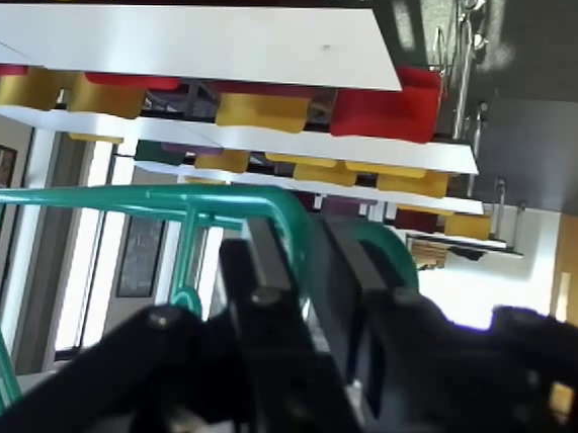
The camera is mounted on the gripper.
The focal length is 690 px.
Work out how far the spot at (x=332, y=60) is from the camera's viewpoint. I need it in cm. Spell it out.
=> two hundred twenty-seven centimetres
At what distance from the camera does the spot at (x=153, y=123) appear in cm? Spell it out.
=> four hundred eighteen centimetres
What's nearer the camera in this picture, the spot at (x=61, y=266) or the spot at (x=480, y=30)?
=> the spot at (x=480, y=30)
How far back from the lens is the spot at (x=294, y=90) in cm? Spell it out.
=> three hundred eleven centimetres
Between the spot at (x=332, y=60) and the spot at (x=153, y=123), what's the distance in cm? Spell it out.
=> two hundred fourteen centimetres
